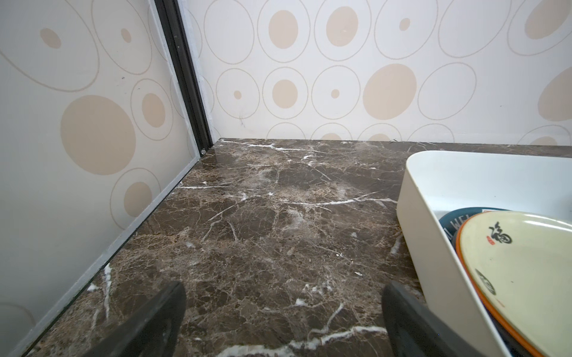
The approach-axis offset between the TCP and the cream plate at pixel (519, 265) is 57 mm.
To reach the dark-rimmed plate at pixel (448, 219), the hand has to go right.
The dark-rimmed plate at pixel (448, 219) appears at a camera distance of 218 mm.
To be in line with the cream plate at pixel (519, 265), the fingertips should slide 202 mm to the right.
